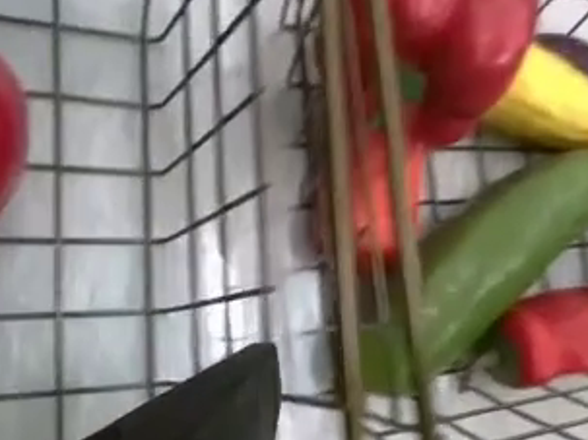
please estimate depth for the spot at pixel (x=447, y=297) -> 9.0 in.
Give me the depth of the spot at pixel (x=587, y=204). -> 10.5 in.
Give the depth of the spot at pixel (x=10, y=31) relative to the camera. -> 9.7 in.
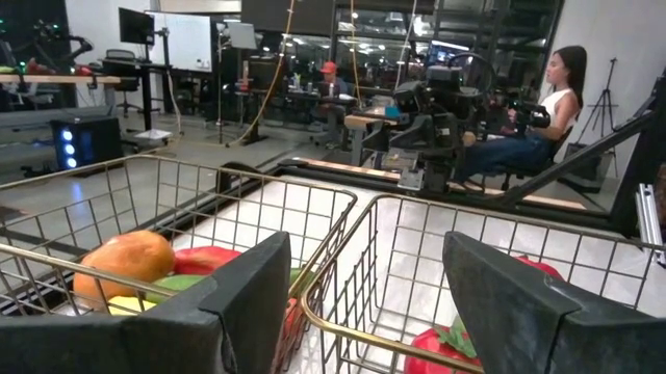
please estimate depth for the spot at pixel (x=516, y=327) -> 2.7 in.
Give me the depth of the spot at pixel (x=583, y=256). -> 22.0 in.
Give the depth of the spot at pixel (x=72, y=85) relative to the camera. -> 128.1 in.
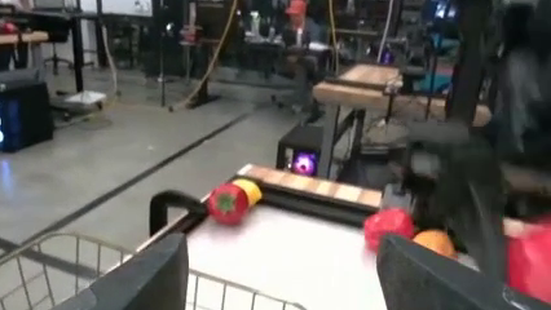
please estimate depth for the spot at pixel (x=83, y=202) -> 101.1 in.
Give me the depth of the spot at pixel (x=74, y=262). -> 77.2 in.
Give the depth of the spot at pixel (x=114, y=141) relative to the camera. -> 144.4 in.
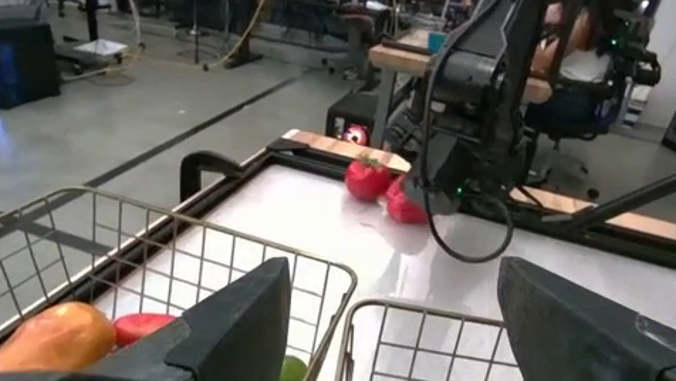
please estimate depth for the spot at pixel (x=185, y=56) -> 192.0 in.
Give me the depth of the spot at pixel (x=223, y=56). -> 193.4 in.
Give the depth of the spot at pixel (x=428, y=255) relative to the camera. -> 25.0 in.
